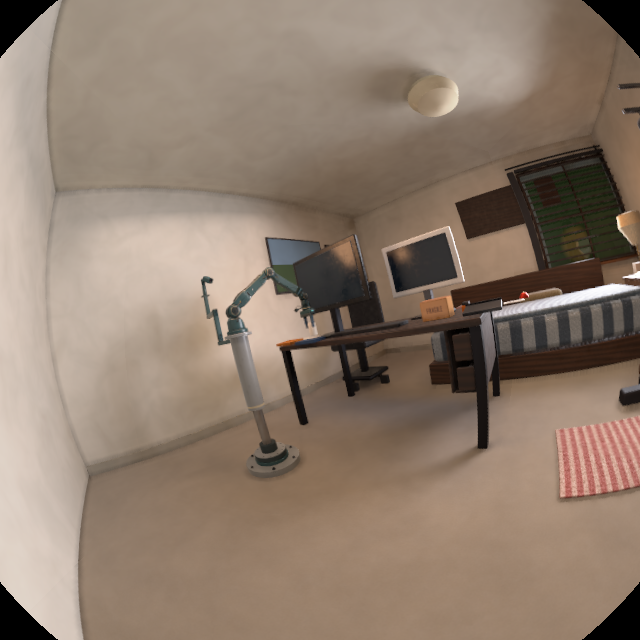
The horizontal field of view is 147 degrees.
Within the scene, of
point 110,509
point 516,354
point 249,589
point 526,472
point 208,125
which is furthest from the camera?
point 516,354

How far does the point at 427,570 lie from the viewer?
1.538 ft

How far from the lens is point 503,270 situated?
2938 mm

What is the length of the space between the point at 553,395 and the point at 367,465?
1432mm

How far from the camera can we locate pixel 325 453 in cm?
152.4

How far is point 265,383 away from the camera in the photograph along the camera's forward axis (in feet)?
9.03

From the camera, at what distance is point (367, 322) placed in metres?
3.12

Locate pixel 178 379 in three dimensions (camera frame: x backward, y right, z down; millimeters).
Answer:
(-2069, -1349, 567)

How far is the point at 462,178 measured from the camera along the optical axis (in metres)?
3.05

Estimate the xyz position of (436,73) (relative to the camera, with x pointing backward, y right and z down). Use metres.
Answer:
(-1.185, 0.979, -2.071)

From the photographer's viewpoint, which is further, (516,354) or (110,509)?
(516,354)

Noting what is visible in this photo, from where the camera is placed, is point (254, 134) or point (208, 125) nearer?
point (208, 125)

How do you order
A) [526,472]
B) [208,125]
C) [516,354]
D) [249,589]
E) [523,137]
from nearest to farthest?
[249,589]
[526,472]
[208,125]
[516,354]
[523,137]

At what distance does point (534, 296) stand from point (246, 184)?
12.080 ft

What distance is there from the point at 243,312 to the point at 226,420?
119.3 centimetres

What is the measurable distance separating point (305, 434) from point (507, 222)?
377.4 centimetres

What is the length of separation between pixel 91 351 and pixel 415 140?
3973 millimetres

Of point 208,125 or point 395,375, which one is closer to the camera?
point 208,125

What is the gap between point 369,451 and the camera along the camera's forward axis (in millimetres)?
1424

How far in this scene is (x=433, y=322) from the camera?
1290mm

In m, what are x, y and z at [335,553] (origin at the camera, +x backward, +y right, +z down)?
(-0.660, 0.060, 0.899)

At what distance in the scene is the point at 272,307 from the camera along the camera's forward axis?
3.00 m

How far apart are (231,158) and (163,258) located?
1.23 meters
